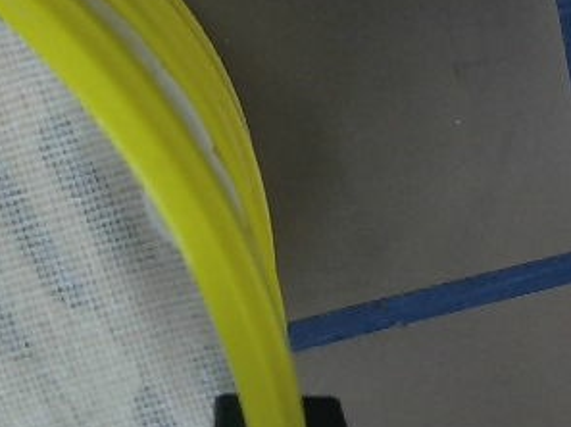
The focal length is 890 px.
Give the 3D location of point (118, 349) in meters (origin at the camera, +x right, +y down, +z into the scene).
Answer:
(-0.032, 0.026, 0.170)

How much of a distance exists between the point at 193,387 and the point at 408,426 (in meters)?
0.14

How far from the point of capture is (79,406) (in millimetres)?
174

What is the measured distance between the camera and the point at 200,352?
0.17 m

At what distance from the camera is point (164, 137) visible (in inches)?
4.80

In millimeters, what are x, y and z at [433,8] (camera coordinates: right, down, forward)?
(42, -58, 253)

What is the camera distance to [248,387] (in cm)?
13.3

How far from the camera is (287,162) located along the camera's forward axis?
10.31 inches

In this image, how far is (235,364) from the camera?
13.2 cm

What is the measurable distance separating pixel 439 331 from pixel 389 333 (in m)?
0.01

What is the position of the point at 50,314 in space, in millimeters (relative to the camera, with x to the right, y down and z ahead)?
(-44, 19, 168)

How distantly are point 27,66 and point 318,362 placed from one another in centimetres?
15.9

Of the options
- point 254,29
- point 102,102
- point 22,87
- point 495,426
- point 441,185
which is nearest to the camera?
point 102,102

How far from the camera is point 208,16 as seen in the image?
0.25 m

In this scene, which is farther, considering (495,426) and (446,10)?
(495,426)

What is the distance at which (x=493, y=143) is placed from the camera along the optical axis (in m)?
0.27

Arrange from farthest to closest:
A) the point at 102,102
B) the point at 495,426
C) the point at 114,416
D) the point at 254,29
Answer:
the point at 495,426, the point at 254,29, the point at 114,416, the point at 102,102

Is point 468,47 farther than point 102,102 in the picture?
Yes

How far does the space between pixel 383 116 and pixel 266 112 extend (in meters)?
0.03

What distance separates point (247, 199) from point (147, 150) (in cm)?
3.4

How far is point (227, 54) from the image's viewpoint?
0.820 feet

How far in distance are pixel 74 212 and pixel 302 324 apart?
0.13m

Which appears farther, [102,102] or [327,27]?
[327,27]
